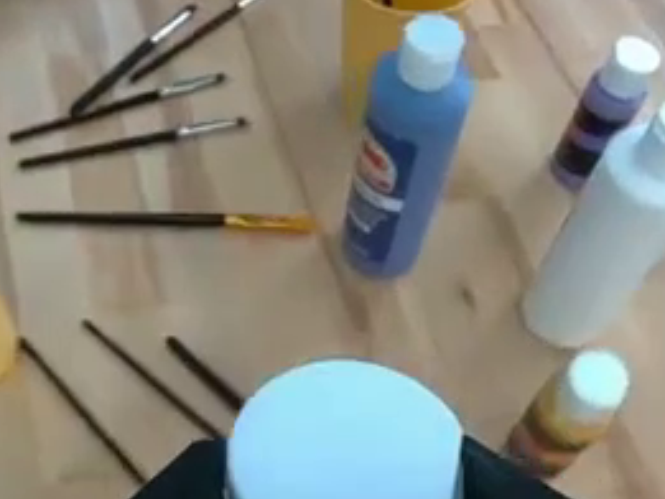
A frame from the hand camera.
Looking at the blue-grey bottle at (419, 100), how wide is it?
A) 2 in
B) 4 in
A
